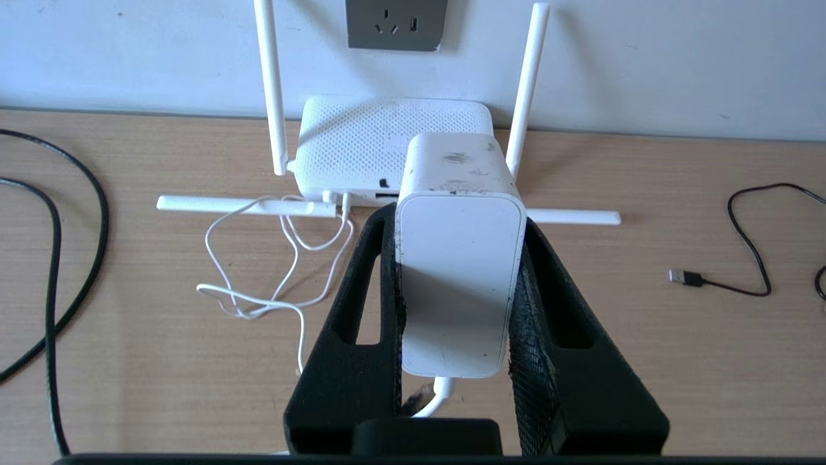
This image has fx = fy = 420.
Along its longest axis, how long is the white adapter at (460, 210)?
1) 15.4 cm
2) 7.3 cm
3) 3.5 cm
Answer: 2
How far into the scene is the white adapter at (460, 210), counting from the camera?
1) 16.3 cm
2) 9.8 cm
3) 27.0 cm
4) 44.7 cm
Answer: 2
teleop here, will the white adapter at (460, 210) fit between the pads at 2 cm open?
1) No
2) Yes
Answer: 1
Camera-to-wall socket range?
1) 68.4 cm
2) 35.1 cm
Answer: 2
